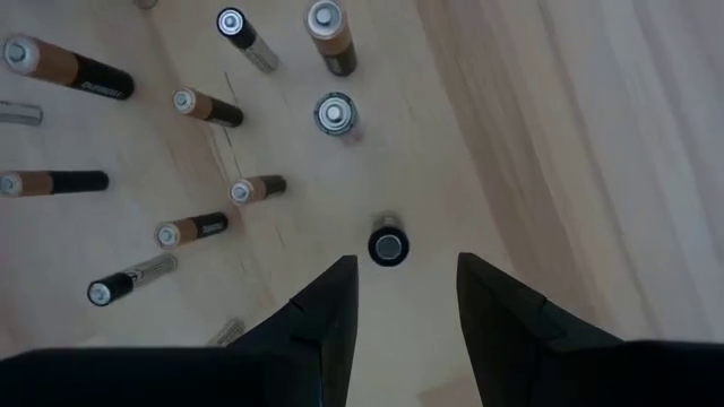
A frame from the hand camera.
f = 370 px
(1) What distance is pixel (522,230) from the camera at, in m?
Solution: About 0.168m.
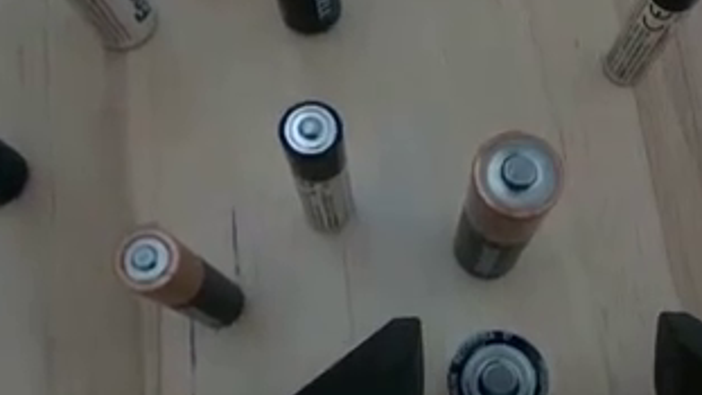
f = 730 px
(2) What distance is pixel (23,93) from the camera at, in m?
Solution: About 0.172m.
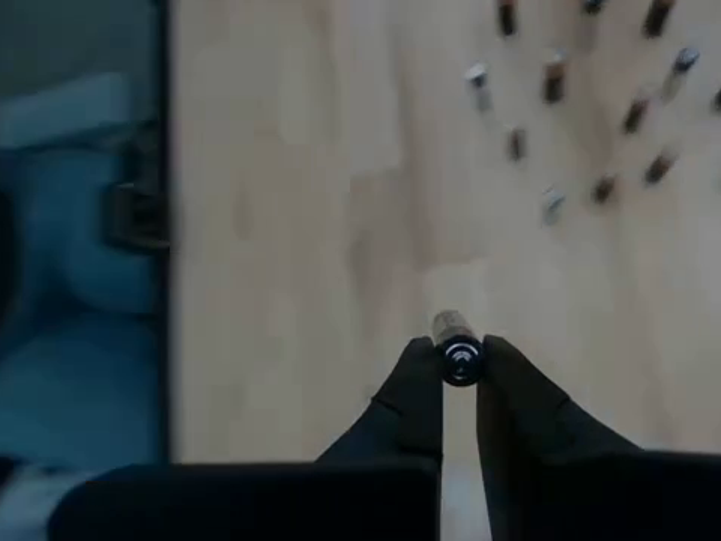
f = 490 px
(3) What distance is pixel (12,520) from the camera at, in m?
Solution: About 0.216m.
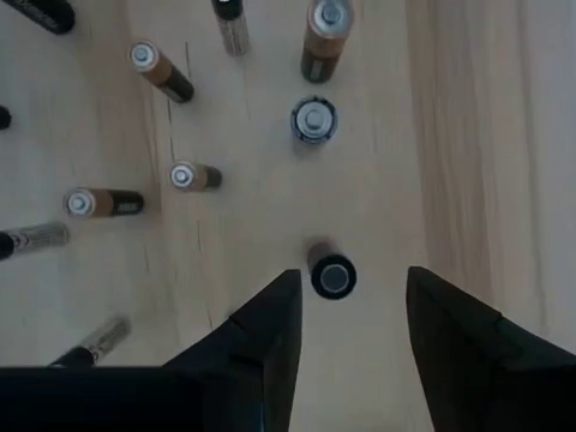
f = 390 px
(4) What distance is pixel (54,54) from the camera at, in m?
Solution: About 0.160m.
